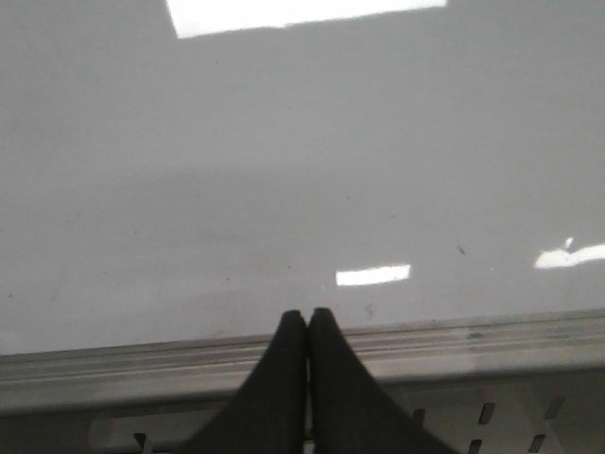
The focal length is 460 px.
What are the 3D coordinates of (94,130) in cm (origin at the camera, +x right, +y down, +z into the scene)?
(-7.7, -3.1, 16.9)

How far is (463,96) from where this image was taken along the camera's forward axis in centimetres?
17.0

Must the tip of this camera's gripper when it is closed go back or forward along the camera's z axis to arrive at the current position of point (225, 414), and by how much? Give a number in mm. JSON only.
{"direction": "back", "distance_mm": 46}

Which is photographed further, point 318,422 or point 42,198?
point 42,198

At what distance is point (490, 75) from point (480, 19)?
21mm

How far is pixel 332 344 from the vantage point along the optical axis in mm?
93

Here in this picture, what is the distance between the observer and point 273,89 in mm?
170

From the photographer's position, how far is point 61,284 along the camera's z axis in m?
0.17

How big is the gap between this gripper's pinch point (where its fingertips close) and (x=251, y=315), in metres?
0.05

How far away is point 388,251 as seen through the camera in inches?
6.59

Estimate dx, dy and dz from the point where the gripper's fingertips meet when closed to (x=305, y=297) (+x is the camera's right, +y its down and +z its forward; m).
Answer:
(-0.001, -0.003, 0.049)

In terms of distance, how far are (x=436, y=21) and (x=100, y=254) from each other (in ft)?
0.49

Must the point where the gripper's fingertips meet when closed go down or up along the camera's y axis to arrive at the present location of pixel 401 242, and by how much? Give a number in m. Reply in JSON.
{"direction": "up", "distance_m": 0.023}

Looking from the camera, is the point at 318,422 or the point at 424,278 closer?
the point at 318,422

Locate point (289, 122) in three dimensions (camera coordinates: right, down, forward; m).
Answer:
(-0.006, -0.035, 0.169)

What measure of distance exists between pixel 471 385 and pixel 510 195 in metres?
0.07

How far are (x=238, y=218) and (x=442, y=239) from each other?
2.92 inches

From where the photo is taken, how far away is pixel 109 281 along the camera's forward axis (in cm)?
16.6

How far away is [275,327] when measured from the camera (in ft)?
0.54

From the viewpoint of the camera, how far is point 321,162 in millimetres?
169

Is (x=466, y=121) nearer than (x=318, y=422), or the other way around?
(x=318, y=422)

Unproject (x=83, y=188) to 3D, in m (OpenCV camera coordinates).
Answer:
(-0.080, -0.010, 0.168)

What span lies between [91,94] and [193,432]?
0.427 ft

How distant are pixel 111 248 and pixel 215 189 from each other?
0.04m

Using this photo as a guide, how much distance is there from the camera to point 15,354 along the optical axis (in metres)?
0.16
